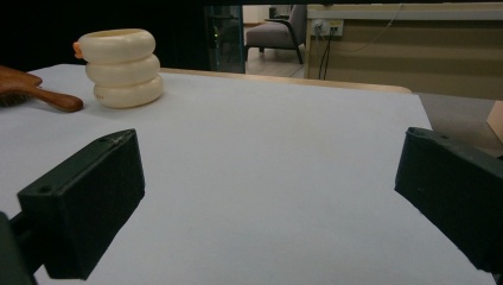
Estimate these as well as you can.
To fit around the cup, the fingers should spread 0.10 metres.
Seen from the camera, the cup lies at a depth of 0.35 metres.
